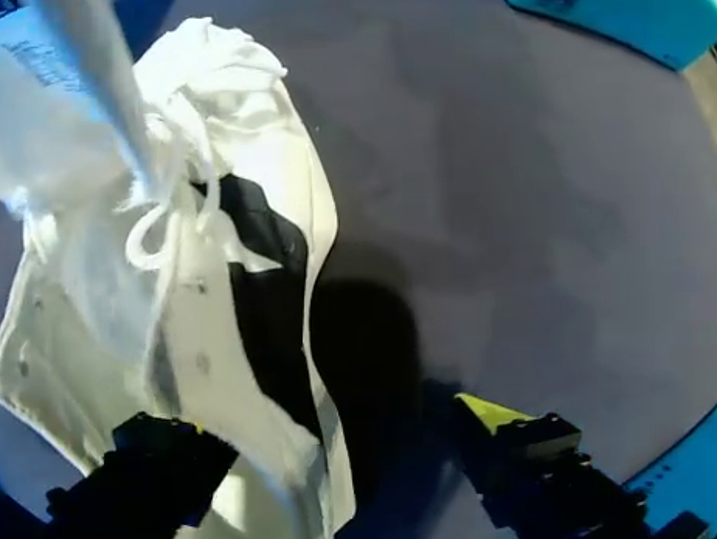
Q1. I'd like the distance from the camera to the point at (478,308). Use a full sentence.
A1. The z-distance from the camera to the point at (478,308) is 6.5 inches.

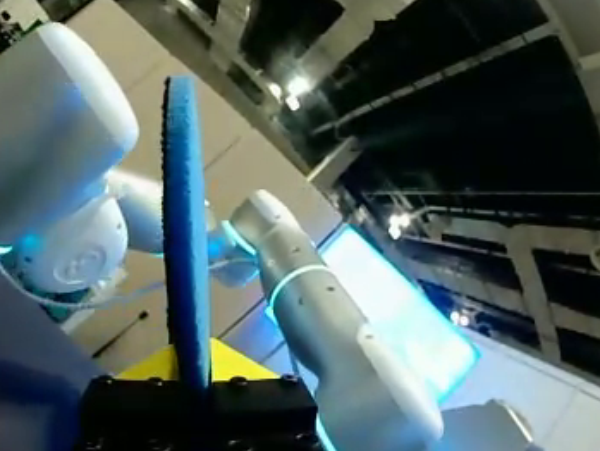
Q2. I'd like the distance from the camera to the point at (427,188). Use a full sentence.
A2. The z-distance from the camera to the point at (427,188) is 296.9 inches.

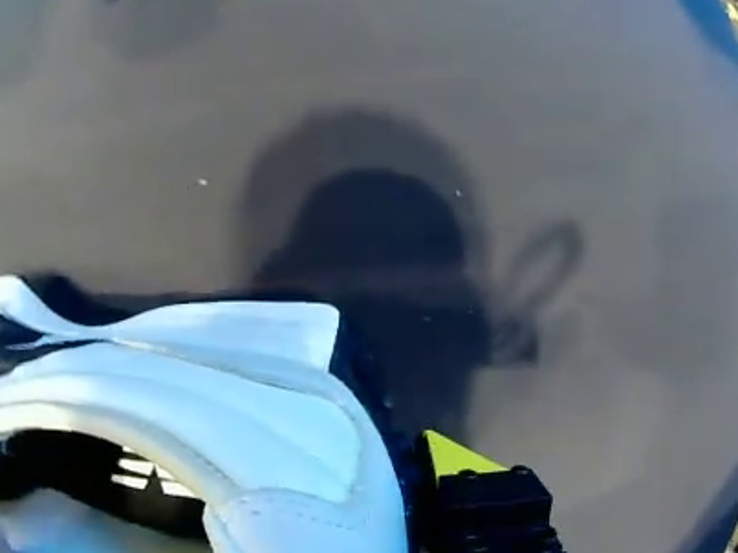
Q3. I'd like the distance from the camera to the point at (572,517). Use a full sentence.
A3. The z-distance from the camera to the point at (572,517) is 6.3 inches.

